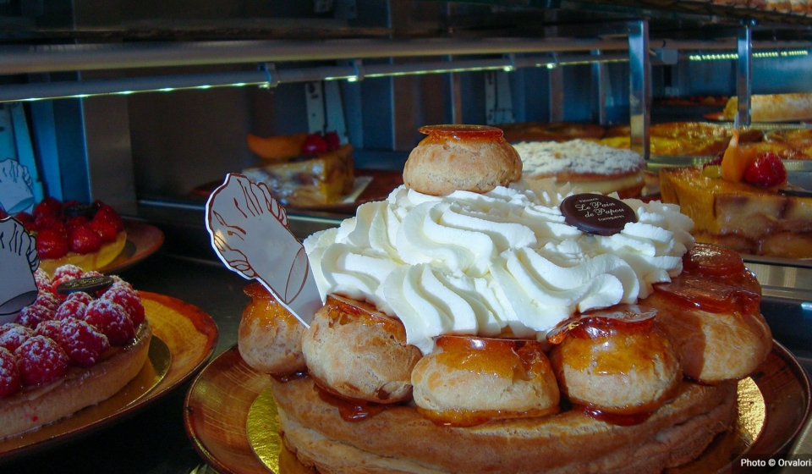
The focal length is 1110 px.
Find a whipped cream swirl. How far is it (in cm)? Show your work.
Position in the image: (493, 261)
Edge pixels: (310, 264), (693, 244)
Apparent size = sqrt((693 - 310)^2 + (264 - 244)^2) = 384 px
Physical size ≈ 14.0 cm
Distance = focal length * physical size / apparent size = 1110 * 14.0 / 384 = 40.5 cm
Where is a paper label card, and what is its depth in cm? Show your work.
Position in the image: (261, 243)
Edge pixels: (219, 187), (312, 317)
Apparent size = sqrt((312 - 219)^2 + (317 - 187)^2) = 160 px
Physical size ≈ 5.6 cm
Distance = focal length * physical size / apparent size = 1110 * 5.6 / 160 = 38.9 cm
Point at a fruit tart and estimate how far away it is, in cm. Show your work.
Position in the image: (74, 234)
Edge pixels: (14, 217), (126, 240)
Apparent size = sqrt((126 - 14)^2 + (240 - 217)^2) = 114 px
Physical size ≈ 7.0 cm
Distance = focal length * physical size / apparent size = 1110 * 7.0 / 114 = 68.2 cm
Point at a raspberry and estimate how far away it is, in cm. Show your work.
Position in the image: (41, 361)
Edge pixels: (17, 361), (67, 361)
Apparent size = 67 - 17 = 50 px
Physical size ≈ 2.0 cm
Distance = focal length * physical size / apparent size = 1110 * 2.0 / 50 = 44.4 cm
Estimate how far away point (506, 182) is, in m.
0.442
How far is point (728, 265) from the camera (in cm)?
43.2
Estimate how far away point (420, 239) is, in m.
0.413
